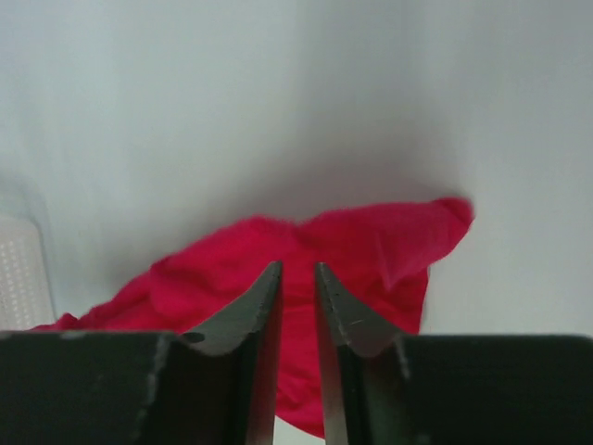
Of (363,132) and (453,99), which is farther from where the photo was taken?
(363,132)

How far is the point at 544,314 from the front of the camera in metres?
0.281

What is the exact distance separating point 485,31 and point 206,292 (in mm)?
341

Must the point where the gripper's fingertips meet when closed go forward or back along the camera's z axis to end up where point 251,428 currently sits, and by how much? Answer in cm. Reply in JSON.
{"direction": "back", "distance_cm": 7.8}

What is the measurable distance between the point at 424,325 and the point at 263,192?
195 millimetres

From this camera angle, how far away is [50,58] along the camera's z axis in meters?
0.436

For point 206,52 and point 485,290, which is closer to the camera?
point 485,290

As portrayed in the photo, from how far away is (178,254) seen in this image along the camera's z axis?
0.402 m

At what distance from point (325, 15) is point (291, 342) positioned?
0.311 meters

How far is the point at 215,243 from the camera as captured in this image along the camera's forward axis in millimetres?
378

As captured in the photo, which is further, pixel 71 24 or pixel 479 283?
pixel 71 24

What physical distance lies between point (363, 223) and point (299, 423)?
0.251m

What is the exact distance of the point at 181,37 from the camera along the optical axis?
1.153ft

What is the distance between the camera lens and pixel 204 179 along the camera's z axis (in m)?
0.383

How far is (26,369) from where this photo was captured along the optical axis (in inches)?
1.28

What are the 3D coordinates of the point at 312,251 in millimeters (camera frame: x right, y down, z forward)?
(11, 25, 337)

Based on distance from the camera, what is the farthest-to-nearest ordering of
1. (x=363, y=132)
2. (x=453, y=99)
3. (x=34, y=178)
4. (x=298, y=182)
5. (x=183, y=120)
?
(x=34, y=178) > (x=183, y=120) > (x=298, y=182) > (x=363, y=132) > (x=453, y=99)

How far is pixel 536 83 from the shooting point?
9.60 inches

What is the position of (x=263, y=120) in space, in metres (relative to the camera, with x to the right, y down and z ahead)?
(-0.035, -0.098, 0.337)

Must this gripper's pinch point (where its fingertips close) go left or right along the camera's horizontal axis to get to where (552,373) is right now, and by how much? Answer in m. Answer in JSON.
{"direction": "right", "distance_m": 0.024}

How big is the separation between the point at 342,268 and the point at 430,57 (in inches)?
7.23

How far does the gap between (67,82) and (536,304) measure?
54.5 centimetres

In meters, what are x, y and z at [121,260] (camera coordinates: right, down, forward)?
(-0.237, 0.047, 0.477)

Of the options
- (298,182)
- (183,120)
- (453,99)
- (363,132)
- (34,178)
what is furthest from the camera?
(34,178)

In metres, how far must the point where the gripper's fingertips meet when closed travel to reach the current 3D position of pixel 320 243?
0.183

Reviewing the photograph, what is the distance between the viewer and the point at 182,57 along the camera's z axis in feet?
1.169

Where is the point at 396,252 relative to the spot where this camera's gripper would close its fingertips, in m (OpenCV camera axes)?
(0.076, 0.005, 0.134)
